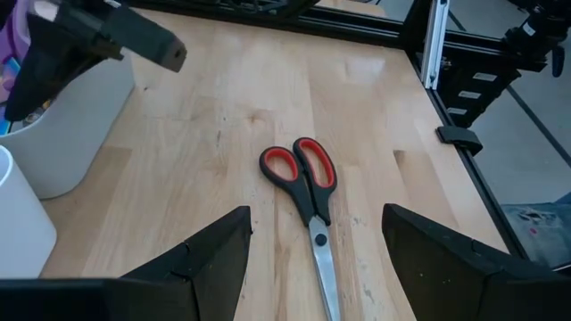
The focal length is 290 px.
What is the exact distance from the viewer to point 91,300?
0.036 meters

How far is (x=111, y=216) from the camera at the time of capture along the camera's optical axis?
0.234 m

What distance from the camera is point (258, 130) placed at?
323 millimetres

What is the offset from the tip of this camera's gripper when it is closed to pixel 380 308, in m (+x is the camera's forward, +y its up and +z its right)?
(0.114, -0.094, 0.062)

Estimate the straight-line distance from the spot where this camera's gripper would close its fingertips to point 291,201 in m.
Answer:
0.163

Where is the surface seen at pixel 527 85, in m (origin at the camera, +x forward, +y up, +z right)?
(2.395, 0.655, 2.010)

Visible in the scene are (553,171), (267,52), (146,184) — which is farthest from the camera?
(553,171)

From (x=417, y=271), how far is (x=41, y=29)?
0.735 ft

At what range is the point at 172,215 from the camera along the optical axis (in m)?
0.243

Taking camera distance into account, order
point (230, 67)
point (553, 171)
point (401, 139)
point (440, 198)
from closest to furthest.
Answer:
point (440, 198) → point (401, 139) → point (230, 67) → point (553, 171)

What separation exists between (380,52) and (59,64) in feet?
1.477

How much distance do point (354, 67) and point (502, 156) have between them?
1.739m

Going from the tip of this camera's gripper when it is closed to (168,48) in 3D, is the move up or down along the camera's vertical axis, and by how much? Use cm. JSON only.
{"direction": "up", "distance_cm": 8.4}

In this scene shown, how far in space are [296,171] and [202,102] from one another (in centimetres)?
14.4

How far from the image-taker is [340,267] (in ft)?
0.785

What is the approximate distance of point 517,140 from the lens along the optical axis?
6.069ft

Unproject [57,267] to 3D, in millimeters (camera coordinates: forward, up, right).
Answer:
(204, -75, -164)

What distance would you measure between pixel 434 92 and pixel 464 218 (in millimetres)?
223

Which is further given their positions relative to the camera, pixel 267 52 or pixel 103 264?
pixel 267 52

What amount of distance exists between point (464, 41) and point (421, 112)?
0.848 feet

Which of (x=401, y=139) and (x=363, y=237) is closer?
(x=363, y=237)

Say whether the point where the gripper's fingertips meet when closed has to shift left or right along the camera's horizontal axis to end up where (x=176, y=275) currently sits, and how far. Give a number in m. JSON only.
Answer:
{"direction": "left", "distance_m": 0.033}

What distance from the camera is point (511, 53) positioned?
1.752 feet

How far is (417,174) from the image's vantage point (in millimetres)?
323

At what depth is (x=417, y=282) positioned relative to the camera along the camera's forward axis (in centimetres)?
8.3

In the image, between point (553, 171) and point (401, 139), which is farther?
point (553, 171)

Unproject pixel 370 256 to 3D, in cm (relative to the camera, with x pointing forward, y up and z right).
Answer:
(25.0, -8.1, 7.2)
